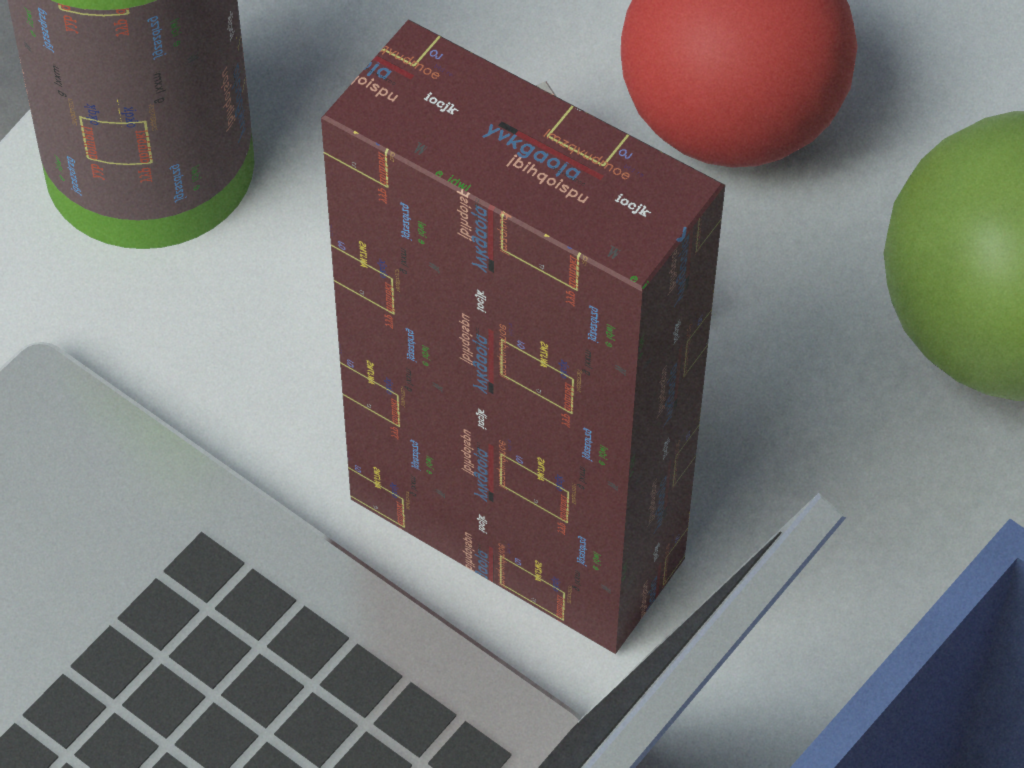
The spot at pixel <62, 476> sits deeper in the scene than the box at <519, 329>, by 121 millimeters.
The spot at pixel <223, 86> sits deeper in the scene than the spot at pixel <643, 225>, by 175 millimeters.
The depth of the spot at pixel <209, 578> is 835 millimeters.
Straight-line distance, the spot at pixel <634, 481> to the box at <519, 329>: 57 millimeters.
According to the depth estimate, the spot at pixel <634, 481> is 763 millimeters from the camera.
